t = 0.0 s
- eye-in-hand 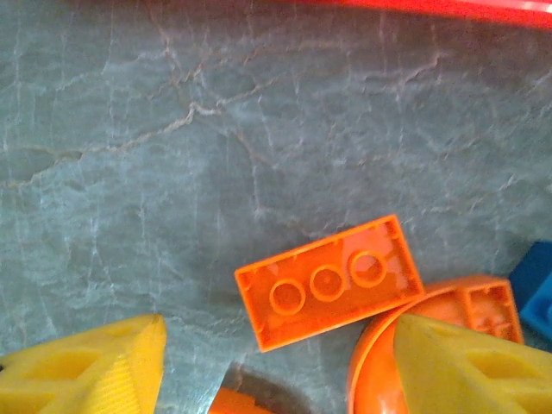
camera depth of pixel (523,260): 0.132 m
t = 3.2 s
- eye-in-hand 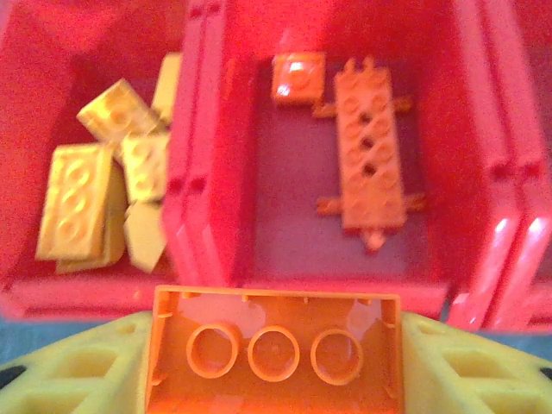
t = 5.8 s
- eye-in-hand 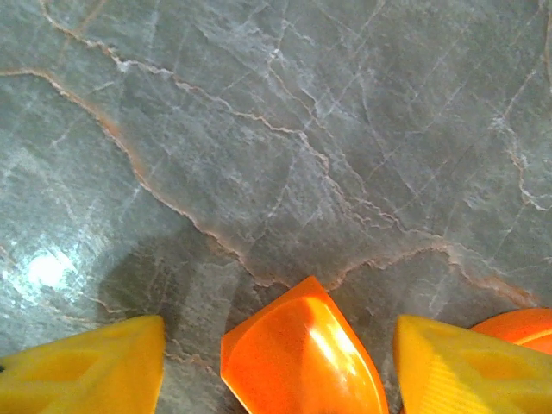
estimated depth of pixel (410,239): 0.101 m
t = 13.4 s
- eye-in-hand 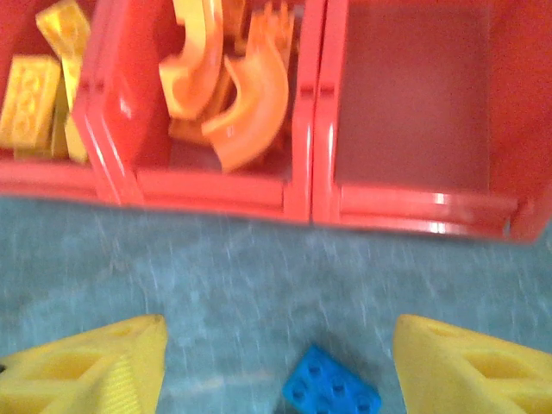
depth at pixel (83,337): 0.076 m
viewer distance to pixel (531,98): 0.175 m
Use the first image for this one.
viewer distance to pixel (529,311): 0.114 m
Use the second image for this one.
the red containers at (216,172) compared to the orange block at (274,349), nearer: the orange block
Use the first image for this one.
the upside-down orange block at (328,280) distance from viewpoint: 0.127 m
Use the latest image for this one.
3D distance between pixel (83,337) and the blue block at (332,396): 0.152 m
